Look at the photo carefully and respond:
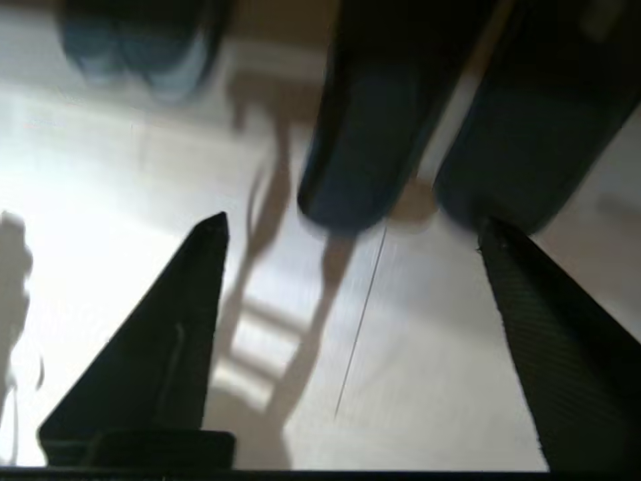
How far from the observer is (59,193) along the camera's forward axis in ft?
1.82

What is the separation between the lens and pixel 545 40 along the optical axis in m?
0.27

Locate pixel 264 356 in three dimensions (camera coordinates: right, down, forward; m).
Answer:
(-0.060, 0.122, 0.455)

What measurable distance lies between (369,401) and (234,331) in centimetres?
16.1

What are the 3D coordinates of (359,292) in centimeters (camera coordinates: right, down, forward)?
(3.8, 5.0, 41.4)

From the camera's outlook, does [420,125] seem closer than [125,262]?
Yes

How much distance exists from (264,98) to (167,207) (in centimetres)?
20.3

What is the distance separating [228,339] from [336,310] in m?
0.13

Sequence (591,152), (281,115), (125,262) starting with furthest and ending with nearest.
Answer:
(125,262), (281,115), (591,152)

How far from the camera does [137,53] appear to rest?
1.220 ft

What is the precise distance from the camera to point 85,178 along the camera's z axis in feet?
1.76

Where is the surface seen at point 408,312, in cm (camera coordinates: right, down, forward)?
(8.2, 6.7, 39.7)

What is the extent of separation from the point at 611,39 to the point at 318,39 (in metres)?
0.20

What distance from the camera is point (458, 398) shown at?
383mm

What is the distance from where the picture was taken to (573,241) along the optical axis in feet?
1.13

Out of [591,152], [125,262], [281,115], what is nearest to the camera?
[591,152]

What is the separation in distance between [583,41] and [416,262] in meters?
0.21

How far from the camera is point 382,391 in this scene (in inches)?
16.11

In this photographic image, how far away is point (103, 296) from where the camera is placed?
53.3cm

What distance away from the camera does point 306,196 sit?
330mm

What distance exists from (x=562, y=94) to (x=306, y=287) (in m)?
0.27

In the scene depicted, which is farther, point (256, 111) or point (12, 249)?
point (12, 249)
